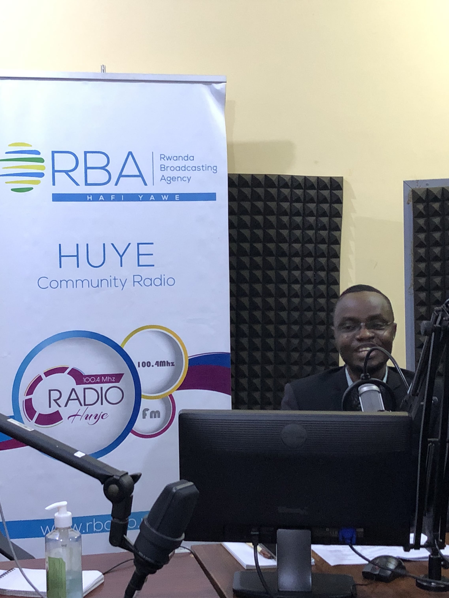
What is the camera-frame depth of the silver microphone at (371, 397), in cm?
162.7
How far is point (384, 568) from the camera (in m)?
1.598
